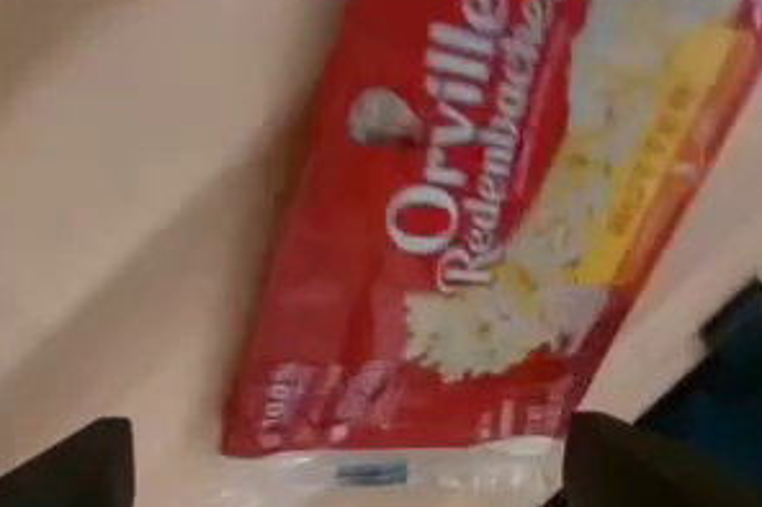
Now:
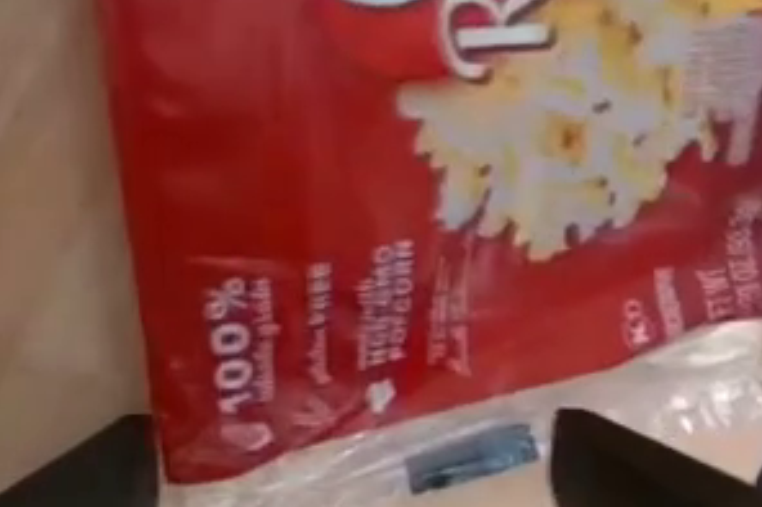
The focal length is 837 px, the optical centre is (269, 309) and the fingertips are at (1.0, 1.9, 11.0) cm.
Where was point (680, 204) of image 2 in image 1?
[530, 371]
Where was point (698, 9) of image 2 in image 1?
[572, 280]
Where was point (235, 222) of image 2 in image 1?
[304, 337]
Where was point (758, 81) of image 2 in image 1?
[593, 318]
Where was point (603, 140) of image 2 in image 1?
[500, 333]
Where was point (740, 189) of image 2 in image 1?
[566, 369]
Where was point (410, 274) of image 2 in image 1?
[378, 377]
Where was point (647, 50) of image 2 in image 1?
[538, 295]
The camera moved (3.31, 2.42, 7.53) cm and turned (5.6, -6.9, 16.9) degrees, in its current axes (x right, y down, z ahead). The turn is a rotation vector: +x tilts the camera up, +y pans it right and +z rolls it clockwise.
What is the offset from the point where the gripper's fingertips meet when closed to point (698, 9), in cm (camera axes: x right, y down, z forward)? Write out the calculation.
Match in image 1: (572, 280)
Lens distortion: small
With the camera's turn undone = (572, 280) rotated by (-5.6, 6.9, -16.9) degrees = (678, 255)
Parallax in y = 255 − 9 = 246 px
Pixels from centre = 255 − 309 = -54 px
Depth = (focal length × move down − pixels from centre × move ahead) ÷ parallax = (837 × 2.42 − (-54) × 7.53) ÷ 246 = (2025.54 − (-406.62)) ÷ 246 = 2432.16 ÷ 246 = 9.9 cm
Right of the camera = (x − centre x) × depth ÷ focal length = (698 − 269) × 9.9 ÷ 837 = 5.1 cm
Down from the camera = (y − centre y) × depth ÷ focal length = (9 − 309) × 9.9 ÷ 837 = -3.5 cm
Offset = (right, down, depth) − fingertips = (5.1, -3.5, 9.9) − (1.0, 1.9, 11.0) = (4.1, -5.4, -1.1) cm
Would the fingertips close on that exact spot? no
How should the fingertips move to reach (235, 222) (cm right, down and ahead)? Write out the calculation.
Match in image 1: (304, 337)
Lens distortion: small
With the camera's turn undone = (304, 337) rotated by (-5.6, 6.9, -16.9) degrees = (424, 393)
Parallax in x = 424 − 235 = 189 px
Pixels from centre = 424 − 269 = 155 px
Depth = (focal length × move right − pixels from centre × move ahead) ÷ parallax = (837 × 3.31 − 155 × 7.53) ÷ 189 = (2770.47 − 1167.15) ÷ 189 = 1603.32 ÷ 189 = 8.5 cm
Right of the camera = (x − centre x) × depth ÷ focal length = (235 − 269) × 8.5 ÷ 837 = -0.3 cm
Down from the camera = (y − centre y) × depth ÷ focal length = (222 − 309) × 8.5 ÷ 837 = -0.9 cm
Offset = (right, down, depth) − fingertips = (-0.3, -0.9, 8.5) − (1.0, 1.9, 11.0) = (-1.3, -2.8, -2.5) cm
Would the fingertips close on that exact spot? no
